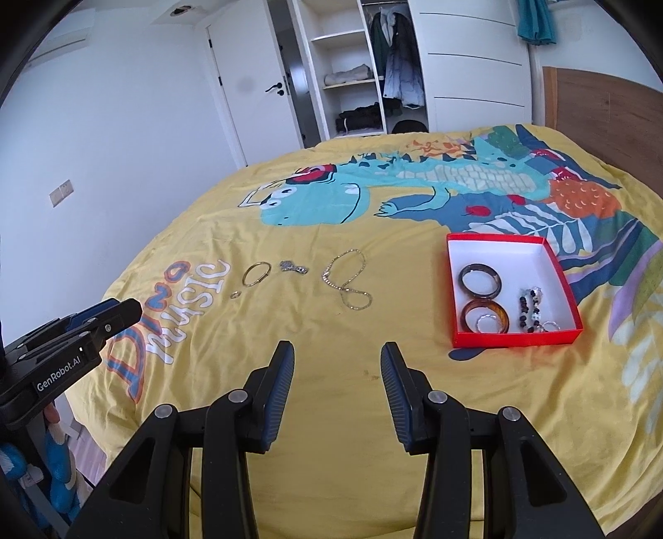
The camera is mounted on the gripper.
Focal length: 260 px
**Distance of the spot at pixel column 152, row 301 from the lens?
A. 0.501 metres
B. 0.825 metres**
A

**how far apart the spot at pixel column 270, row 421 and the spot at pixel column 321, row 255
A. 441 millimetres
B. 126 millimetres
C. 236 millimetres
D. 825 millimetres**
A

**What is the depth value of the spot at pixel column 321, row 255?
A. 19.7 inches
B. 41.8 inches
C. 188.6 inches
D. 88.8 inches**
A

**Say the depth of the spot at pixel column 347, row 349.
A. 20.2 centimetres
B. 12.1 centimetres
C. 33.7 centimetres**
C

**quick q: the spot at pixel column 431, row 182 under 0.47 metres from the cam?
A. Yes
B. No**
B

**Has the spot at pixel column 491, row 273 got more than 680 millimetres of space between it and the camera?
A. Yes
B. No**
B

